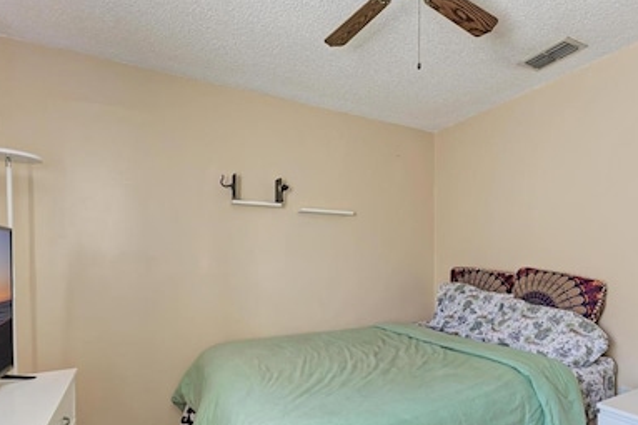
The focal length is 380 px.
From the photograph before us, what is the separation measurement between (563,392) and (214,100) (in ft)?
9.21

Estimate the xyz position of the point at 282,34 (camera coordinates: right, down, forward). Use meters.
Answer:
(-0.18, -0.95, 2.28)

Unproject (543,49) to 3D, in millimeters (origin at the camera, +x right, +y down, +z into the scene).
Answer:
(1344, -941, 2290)

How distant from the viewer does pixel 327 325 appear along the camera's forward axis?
312 cm

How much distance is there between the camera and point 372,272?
3372 mm

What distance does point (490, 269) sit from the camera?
3.02 metres

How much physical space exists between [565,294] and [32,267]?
10.7 feet

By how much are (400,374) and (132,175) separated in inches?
80.5

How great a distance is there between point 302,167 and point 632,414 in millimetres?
2572

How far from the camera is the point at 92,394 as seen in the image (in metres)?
2.36

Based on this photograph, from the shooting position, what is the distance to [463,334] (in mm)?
2581

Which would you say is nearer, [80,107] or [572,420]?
[572,420]

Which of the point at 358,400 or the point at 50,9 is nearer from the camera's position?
the point at 358,400

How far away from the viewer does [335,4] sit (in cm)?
200

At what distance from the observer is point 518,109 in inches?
115

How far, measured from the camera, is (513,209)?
2.87 meters

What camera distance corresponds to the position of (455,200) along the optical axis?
347 cm

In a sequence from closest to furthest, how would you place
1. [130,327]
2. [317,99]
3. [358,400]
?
[358,400] → [130,327] → [317,99]

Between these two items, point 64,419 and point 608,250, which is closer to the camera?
point 64,419

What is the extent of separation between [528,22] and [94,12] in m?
2.23

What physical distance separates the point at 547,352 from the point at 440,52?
6.21 feet

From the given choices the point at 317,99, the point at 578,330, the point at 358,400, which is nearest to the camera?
the point at 358,400

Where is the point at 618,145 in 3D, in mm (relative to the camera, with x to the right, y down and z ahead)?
(1820, -388, 2226)
